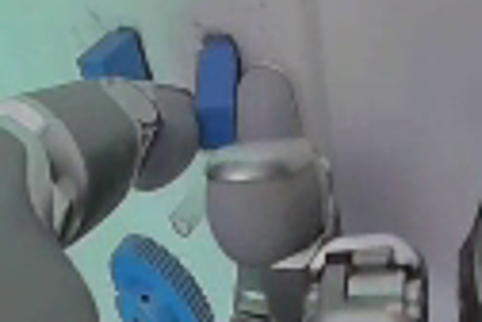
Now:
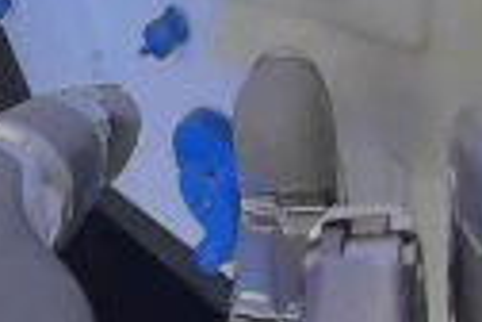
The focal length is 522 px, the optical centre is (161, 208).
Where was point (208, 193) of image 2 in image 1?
[144, 316]
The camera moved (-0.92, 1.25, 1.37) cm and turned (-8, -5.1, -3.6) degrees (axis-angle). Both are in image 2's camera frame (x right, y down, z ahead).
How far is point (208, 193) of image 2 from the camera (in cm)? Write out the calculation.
Match in image 1: (144, 316)
Lens distortion: too large to triangulate
Estimated depth ≈ 23.8 cm
